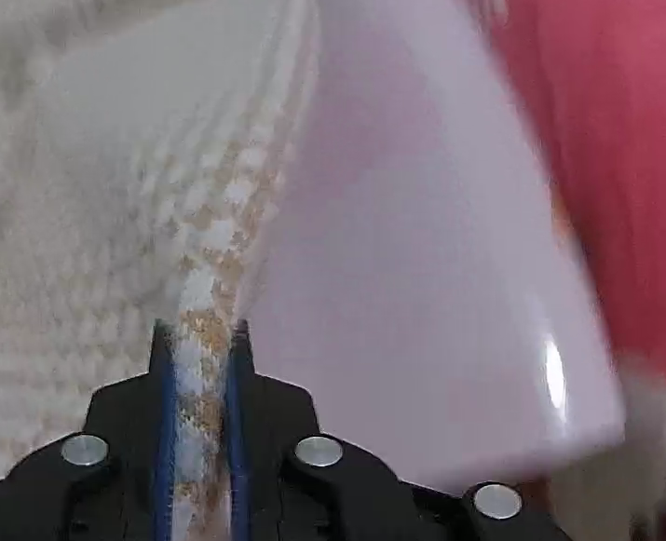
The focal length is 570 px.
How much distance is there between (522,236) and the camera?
185mm

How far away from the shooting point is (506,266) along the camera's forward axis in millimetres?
179

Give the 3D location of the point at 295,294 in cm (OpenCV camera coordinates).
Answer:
(-1.1, 0.7, 17.2)

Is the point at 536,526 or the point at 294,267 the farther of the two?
the point at 294,267

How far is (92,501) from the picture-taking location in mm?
69

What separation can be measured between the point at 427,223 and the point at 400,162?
2.7cm

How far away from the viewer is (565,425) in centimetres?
15.5

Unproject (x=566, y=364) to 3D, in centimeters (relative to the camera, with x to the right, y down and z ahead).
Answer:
(7.2, 3.0, 16.4)

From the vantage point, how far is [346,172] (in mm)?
202

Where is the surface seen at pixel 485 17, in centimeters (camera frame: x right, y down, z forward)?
(8.8, -13.1, 28.1)

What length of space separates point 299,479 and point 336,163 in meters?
0.143

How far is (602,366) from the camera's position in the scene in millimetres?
168

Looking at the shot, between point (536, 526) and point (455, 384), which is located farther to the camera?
point (455, 384)

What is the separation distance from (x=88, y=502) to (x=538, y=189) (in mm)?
179

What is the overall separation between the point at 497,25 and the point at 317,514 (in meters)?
0.269

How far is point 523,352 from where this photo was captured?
0.165m

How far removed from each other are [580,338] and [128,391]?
13.8cm

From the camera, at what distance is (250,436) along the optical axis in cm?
8.6

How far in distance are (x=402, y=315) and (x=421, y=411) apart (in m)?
0.030

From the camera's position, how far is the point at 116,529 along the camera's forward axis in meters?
0.065
